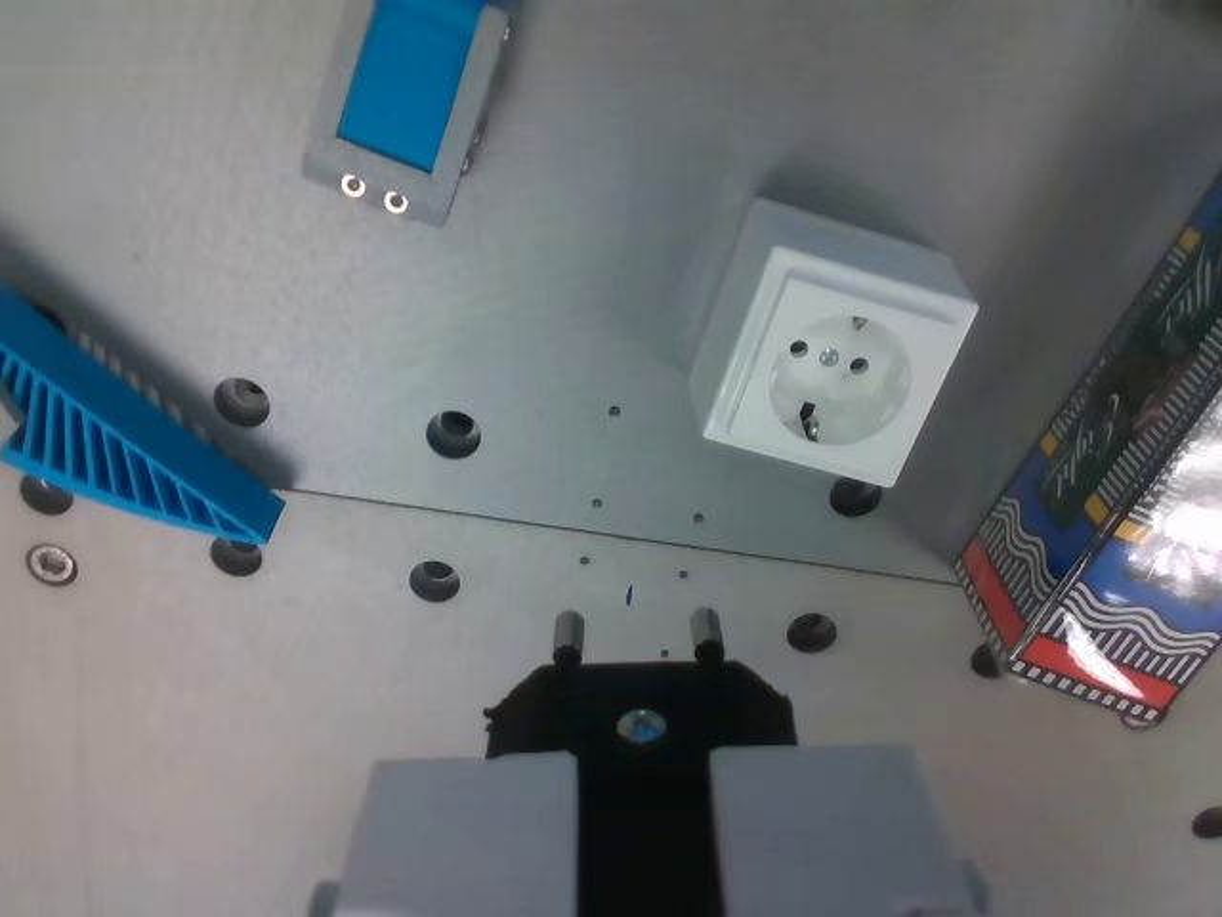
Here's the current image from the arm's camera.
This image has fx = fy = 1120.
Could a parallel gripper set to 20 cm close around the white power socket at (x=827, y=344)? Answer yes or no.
yes
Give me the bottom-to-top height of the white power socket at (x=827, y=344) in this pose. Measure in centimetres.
I'd say 5.1 cm.
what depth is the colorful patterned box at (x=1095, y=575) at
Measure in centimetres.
Approximately 34.1 cm.
